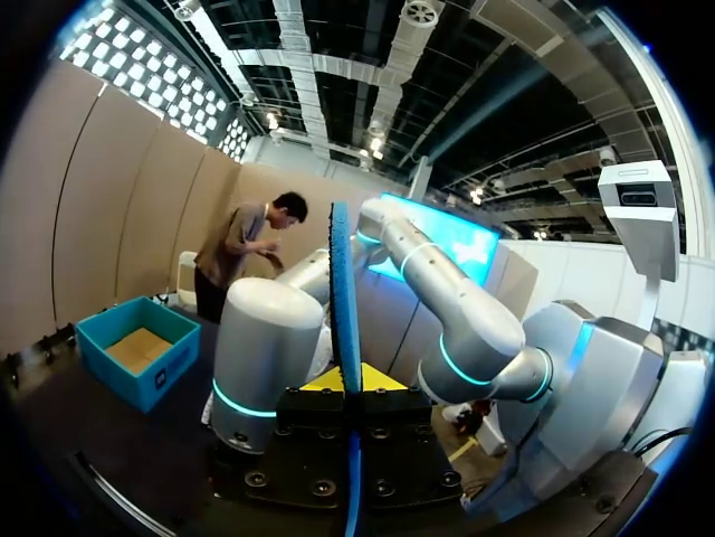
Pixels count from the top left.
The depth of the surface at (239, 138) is 588 cm.
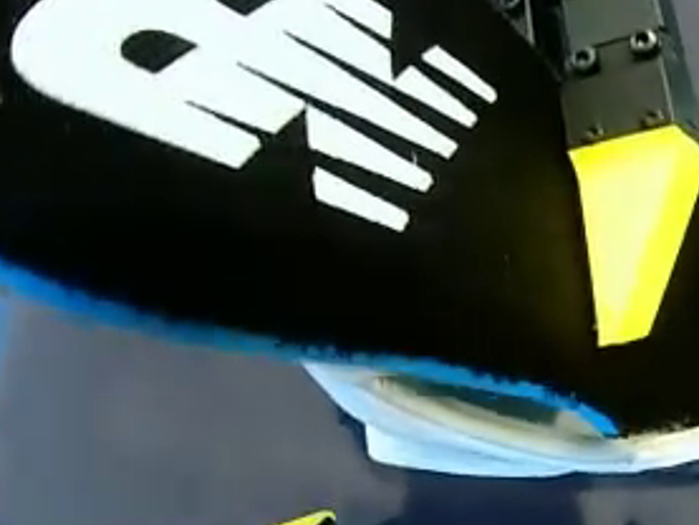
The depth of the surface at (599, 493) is 17 cm.
